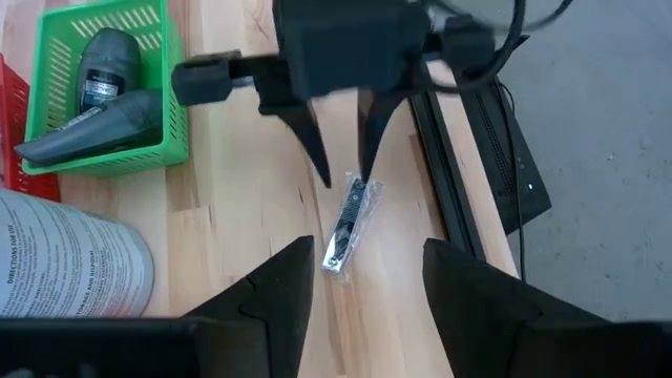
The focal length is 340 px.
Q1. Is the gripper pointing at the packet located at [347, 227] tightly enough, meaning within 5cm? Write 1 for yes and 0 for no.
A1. 0

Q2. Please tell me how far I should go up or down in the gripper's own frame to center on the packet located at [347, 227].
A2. 6.7cm down

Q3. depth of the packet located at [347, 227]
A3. 27.1cm

